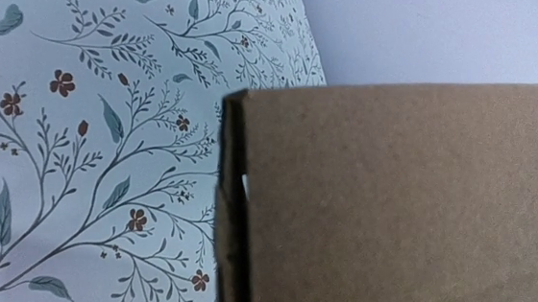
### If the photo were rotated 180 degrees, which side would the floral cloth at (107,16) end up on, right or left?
right

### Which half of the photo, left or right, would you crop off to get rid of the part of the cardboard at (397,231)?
right

